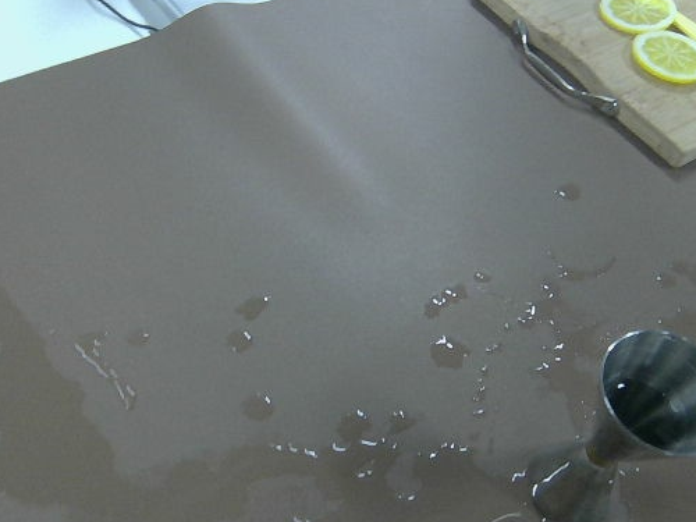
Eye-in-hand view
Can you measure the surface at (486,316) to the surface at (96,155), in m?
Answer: Best guess: 0.274 m.
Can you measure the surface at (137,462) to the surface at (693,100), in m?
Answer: Best guess: 0.441 m.
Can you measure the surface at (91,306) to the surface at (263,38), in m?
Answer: Best guess: 0.259 m.
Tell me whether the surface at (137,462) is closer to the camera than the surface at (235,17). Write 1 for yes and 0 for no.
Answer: 1
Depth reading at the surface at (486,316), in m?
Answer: Depth: 0.373 m.
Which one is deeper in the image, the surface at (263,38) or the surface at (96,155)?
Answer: the surface at (263,38)
